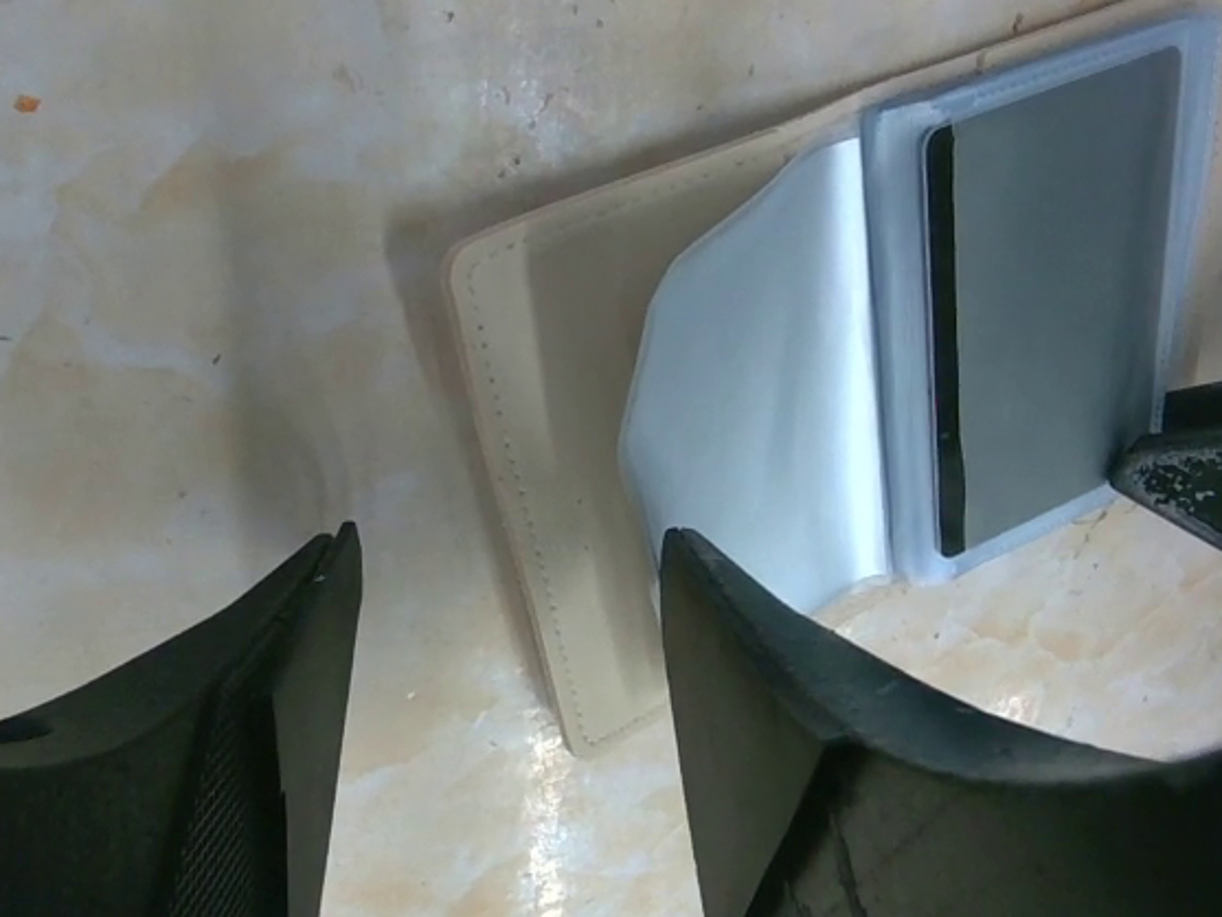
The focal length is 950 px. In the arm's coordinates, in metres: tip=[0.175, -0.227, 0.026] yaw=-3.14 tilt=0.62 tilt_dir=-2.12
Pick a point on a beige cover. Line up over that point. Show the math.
Beige cover: pixel (551, 277)
Spot straight below the gripper: (476, 515)
Offset right in the picture ≈ 0.012 m
Offset up in the picture ≈ 0.040 m
Picture right, in the arm's axes = (cos(yaw), sin(yaw)) = (cos(-3.14), sin(-3.14)) = (-1.000, -0.002)
Picture up, in the arm's axes = (-sin(yaw), cos(yaw)) = (0.002, -1.000)
Move = offset right * picture right + offset up * picture up = 0.012 * (-1.000, -0.002) + 0.040 * (0.002, -1.000) = (-0.012, -0.040) m
New position = tip + move = (0.175, -0.227) + (-0.012, -0.040) = (0.163, -0.267) m
Length of the move = sqrt((-0.012)^2 + (-0.040)^2) = 0.042 m
Lined up to begin with (within 0.02 m)? 0.042 >= 0.02, so no
